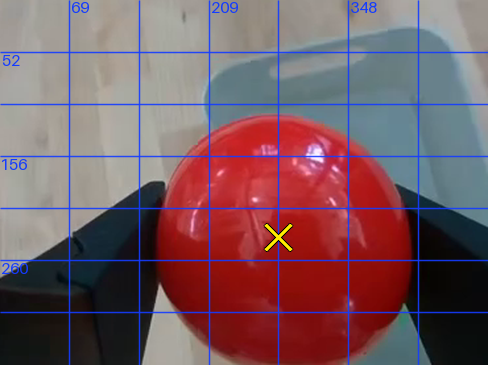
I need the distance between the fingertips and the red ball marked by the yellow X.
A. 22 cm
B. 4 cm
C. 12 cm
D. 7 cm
B
